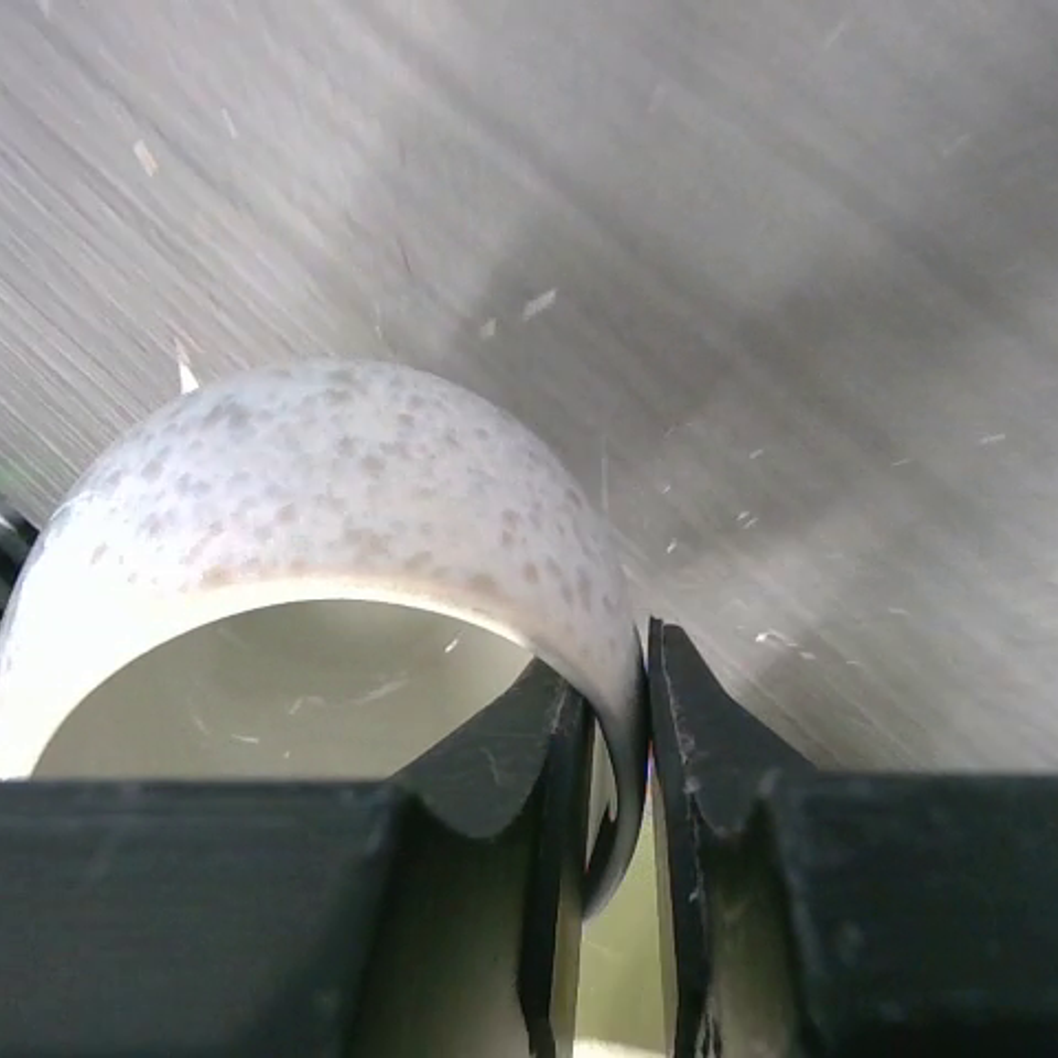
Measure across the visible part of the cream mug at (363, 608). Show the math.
True span ≈ 7.8 cm
Edge pixels: (40, 539), (639, 668)
Span in pixels = √((639 − 40)² + (668 − 539)²) = 613 px
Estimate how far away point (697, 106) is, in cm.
20.2
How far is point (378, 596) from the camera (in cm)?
9.5
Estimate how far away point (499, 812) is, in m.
0.071
